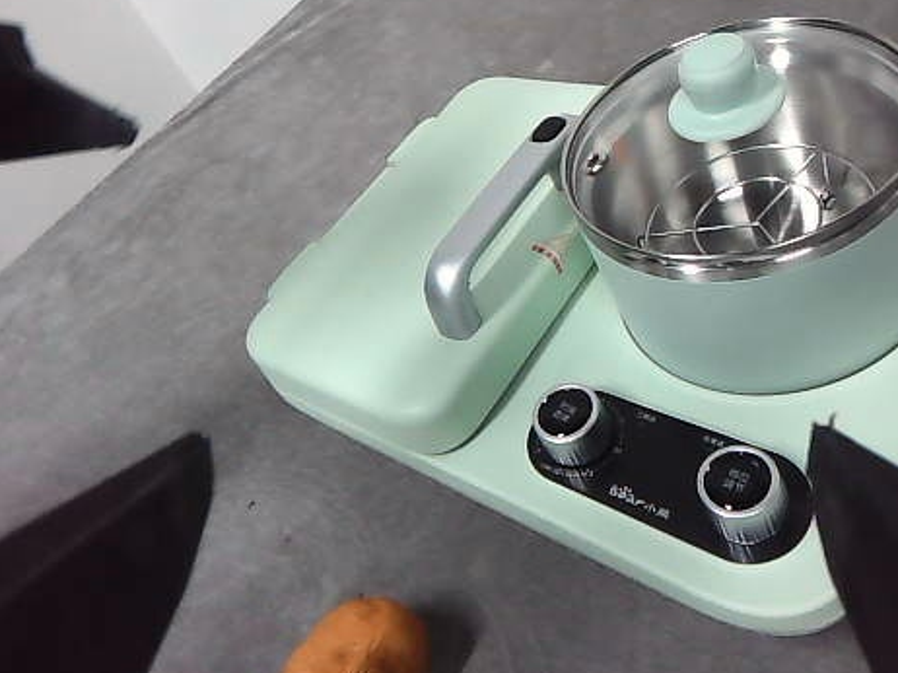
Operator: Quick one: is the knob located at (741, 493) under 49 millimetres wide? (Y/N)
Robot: Y
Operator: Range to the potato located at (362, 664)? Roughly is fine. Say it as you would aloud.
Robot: three hundred eighty-three millimetres
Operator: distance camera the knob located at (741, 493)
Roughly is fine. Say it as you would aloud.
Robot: three hundred forty-six millimetres
